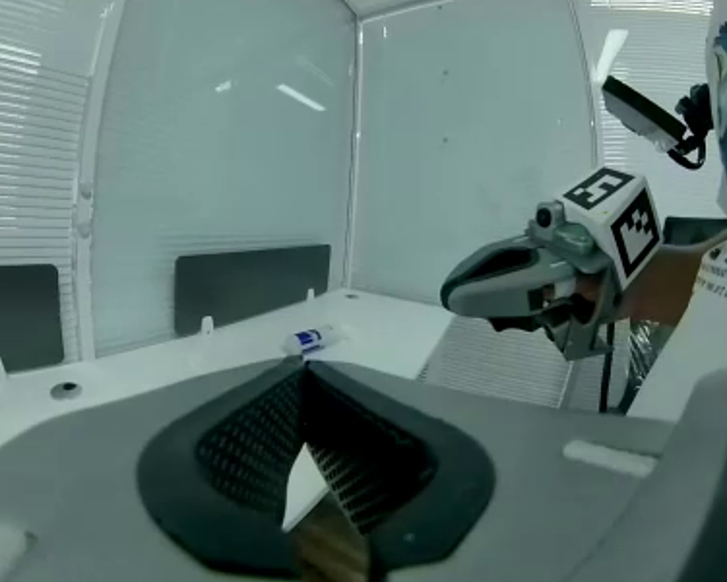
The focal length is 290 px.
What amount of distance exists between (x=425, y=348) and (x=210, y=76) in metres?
1.08

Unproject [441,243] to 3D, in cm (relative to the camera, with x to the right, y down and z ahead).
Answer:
(36.5, -21.3, 137.0)

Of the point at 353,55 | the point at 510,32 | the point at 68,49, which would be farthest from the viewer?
the point at 353,55

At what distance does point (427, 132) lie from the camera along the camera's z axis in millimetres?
1279

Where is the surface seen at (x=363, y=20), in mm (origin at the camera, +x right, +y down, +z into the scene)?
(74, -1526, 1243)

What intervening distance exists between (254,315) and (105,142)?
0.72 metres

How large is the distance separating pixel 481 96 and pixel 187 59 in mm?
1224

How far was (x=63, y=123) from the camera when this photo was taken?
0.34 m

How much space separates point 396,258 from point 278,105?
35.80 inches

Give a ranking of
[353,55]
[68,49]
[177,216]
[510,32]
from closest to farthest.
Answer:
[68,49]
[177,216]
[510,32]
[353,55]

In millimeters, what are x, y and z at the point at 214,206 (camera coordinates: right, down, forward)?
(-449, -245, 781)

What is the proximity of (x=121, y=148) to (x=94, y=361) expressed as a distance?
52.8 cm

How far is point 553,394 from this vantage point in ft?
4.18

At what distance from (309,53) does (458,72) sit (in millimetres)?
716

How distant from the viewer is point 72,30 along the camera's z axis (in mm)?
263

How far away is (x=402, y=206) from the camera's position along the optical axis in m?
1.41

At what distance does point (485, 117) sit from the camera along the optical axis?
1.15m

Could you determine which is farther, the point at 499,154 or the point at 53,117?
the point at 499,154

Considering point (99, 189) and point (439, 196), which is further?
point (439, 196)

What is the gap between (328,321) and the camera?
108.2cm

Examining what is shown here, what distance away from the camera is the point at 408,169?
4.469 ft

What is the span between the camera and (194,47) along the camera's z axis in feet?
1.82

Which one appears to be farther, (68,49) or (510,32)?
(510,32)
